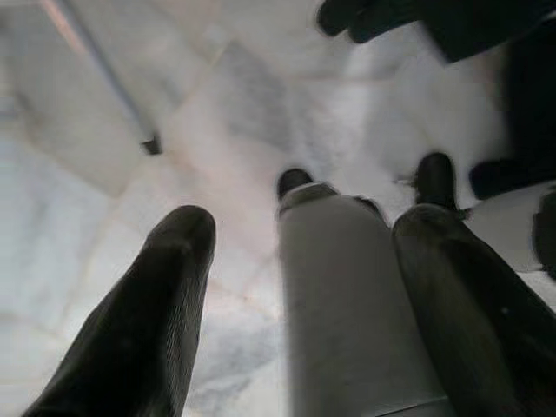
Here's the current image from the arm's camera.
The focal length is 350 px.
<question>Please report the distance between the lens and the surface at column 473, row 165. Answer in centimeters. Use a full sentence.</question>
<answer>The z-distance from the camera to the surface at column 473, row 165 is 58.6 cm.</answer>
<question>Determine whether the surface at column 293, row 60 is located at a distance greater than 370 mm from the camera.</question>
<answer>yes</answer>
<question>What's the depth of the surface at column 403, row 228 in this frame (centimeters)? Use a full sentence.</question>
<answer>Seen from the camera, the surface at column 403, row 228 lies at a depth of 9.4 cm.</answer>
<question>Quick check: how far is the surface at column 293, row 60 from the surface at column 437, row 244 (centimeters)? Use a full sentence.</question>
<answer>The segment joining the surface at column 293, row 60 and the surface at column 437, row 244 has a length of 53.0 cm.</answer>
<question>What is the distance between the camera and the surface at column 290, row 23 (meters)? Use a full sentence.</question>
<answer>Relative to the camera, the surface at column 290, row 23 sits at a depth of 0.540 m.</answer>
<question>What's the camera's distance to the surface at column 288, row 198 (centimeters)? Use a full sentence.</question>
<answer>The surface at column 288, row 198 has a depth from the camera of 29.3 cm.</answer>
